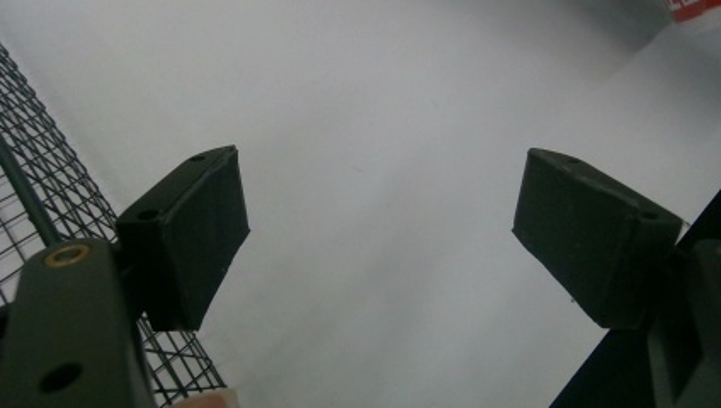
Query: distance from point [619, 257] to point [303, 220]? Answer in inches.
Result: roughly 5.3 inches
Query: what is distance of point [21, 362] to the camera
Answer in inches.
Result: roughly 1.9 inches
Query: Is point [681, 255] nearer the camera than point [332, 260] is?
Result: yes
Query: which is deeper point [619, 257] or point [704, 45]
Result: point [704, 45]
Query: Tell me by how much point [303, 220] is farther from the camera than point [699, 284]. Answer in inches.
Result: roughly 4.7 inches
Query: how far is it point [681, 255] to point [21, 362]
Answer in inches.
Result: roughly 4.2 inches
